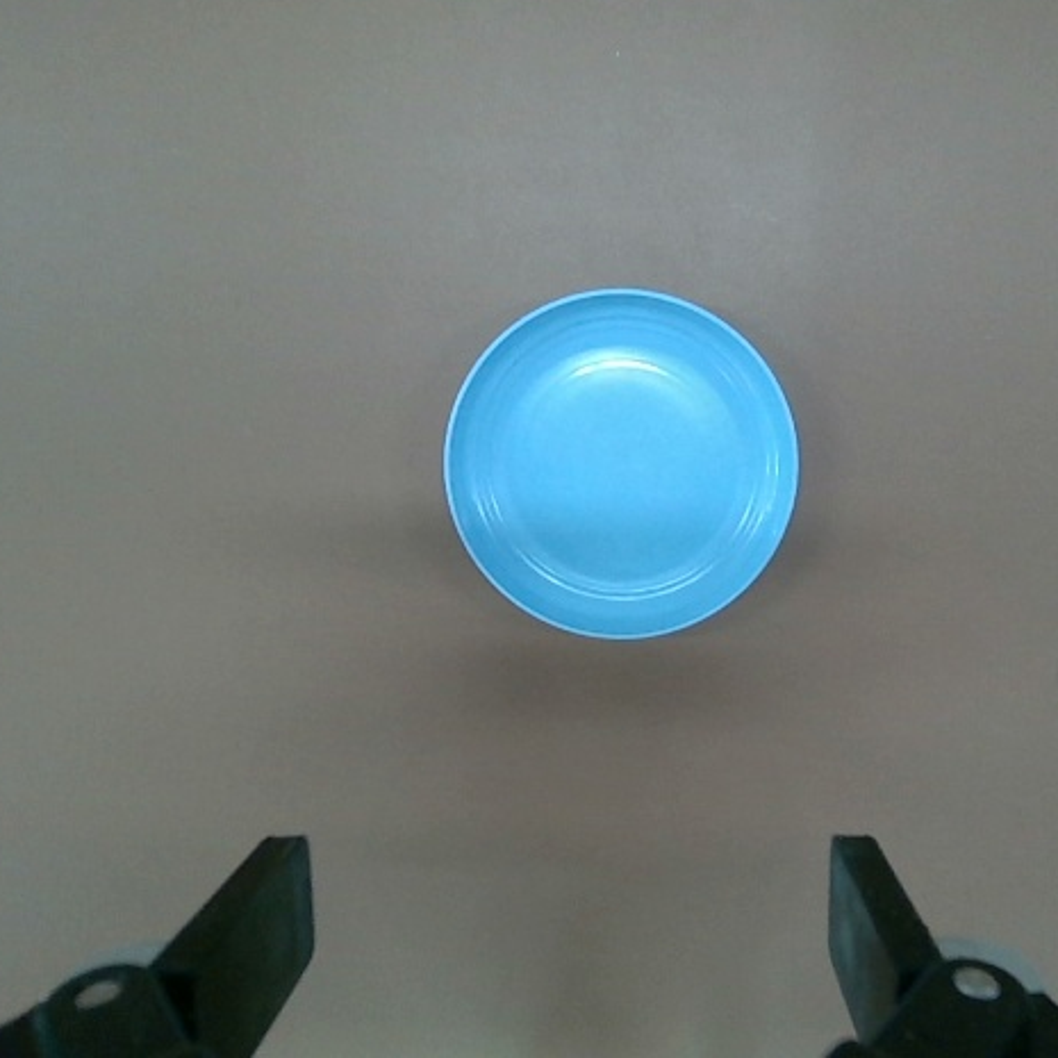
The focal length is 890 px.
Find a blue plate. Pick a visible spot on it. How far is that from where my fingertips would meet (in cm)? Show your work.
Where the fingertips would meet: at (572, 855), depth ≈ 16.4 cm
Blue plate: at (624, 465), depth ≈ 51.4 cm
Forward = object depth - fingertip depth = 51.4 - 16.4 = 35.0 cm
Right of the fingertips ≈ 0.8 cm
Down from the fingertips ≈ -9.5 cm
Distance = √(forward² + right² + down²) = √(35.0² + 0.8² + (-9.5)²) = 36.3 cm
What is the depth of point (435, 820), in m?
0.560
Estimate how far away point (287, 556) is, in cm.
52.9
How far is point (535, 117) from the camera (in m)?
0.483
